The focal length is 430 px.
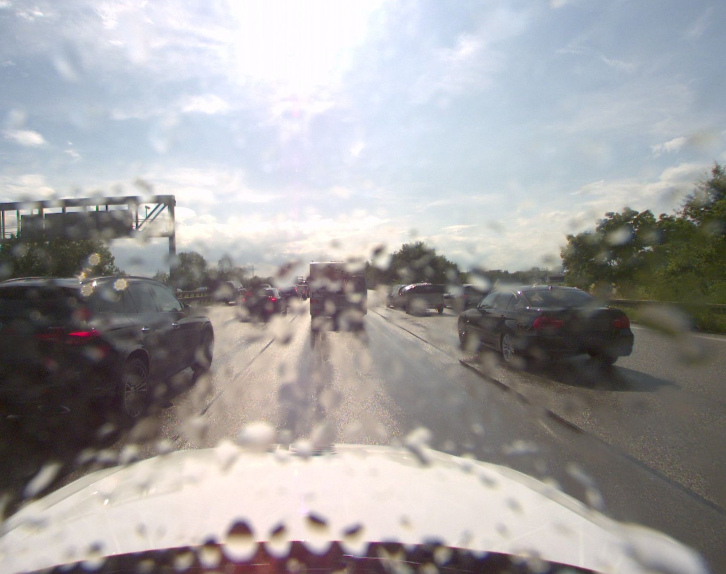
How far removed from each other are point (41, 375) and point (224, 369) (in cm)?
413

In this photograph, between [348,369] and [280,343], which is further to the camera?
[280,343]

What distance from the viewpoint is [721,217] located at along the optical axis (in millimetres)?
19880

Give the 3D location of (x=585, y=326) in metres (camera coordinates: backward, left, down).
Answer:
(-7.26, -3.30, 0.58)

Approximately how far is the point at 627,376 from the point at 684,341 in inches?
221

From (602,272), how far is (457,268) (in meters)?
50.7

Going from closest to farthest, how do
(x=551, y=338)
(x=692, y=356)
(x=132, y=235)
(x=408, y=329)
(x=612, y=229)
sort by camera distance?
1. (x=551, y=338)
2. (x=692, y=356)
3. (x=408, y=329)
4. (x=132, y=235)
5. (x=612, y=229)

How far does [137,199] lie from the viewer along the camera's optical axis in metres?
28.3

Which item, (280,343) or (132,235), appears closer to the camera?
(280,343)

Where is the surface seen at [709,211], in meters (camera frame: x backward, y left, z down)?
(-20.81, -14.25, -3.16)

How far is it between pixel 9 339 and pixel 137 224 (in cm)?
2965

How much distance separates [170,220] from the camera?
1127 inches

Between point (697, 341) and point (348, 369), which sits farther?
point (697, 341)

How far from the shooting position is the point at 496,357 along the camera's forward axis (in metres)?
9.11

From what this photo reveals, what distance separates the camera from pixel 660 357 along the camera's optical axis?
9280 millimetres

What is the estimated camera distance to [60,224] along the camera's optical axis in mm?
28638

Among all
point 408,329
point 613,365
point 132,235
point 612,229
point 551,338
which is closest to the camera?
point 551,338

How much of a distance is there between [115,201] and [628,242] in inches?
1435

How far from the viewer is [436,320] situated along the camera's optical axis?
17.9 metres

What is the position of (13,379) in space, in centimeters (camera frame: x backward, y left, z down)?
(-322, 298, 78)

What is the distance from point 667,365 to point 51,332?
938cm

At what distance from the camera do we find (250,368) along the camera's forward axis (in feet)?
24.7

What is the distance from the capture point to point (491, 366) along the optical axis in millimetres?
8122
